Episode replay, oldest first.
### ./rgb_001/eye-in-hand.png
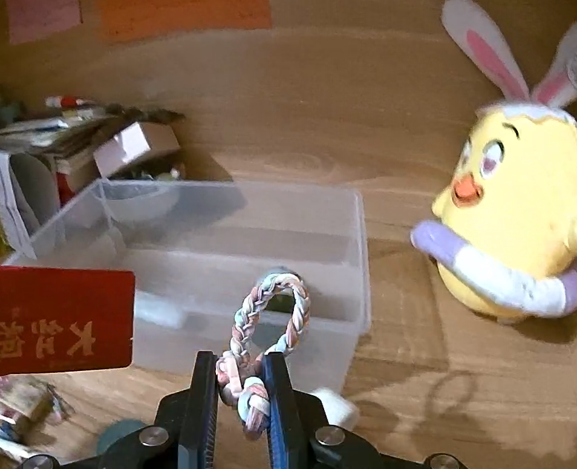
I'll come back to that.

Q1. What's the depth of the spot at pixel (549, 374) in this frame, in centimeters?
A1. Approximately 23.6cm

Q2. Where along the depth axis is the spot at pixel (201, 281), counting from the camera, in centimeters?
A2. Approximately 33.1cm

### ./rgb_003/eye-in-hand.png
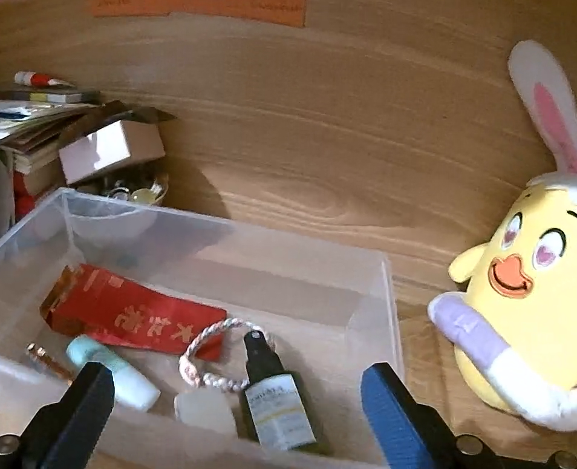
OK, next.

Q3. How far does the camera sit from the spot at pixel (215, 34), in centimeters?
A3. Approximately 28.8cm

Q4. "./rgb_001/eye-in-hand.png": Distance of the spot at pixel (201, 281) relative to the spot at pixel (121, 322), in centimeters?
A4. Approximately 15.0cm

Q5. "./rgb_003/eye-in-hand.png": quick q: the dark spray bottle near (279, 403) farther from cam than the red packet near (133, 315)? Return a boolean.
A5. False

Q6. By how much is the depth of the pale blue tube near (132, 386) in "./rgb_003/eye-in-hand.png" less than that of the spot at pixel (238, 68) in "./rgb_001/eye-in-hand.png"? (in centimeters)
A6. 17.3cm

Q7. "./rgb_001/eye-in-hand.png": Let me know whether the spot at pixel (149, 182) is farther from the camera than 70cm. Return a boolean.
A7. False

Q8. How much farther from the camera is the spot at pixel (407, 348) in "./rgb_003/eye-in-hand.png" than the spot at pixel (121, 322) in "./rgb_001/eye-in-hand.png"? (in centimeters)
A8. 11.0cm

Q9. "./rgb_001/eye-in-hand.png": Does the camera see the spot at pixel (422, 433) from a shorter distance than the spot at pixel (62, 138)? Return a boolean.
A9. True

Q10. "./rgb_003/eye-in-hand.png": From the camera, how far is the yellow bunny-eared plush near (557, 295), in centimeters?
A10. Approximately 18.6cm

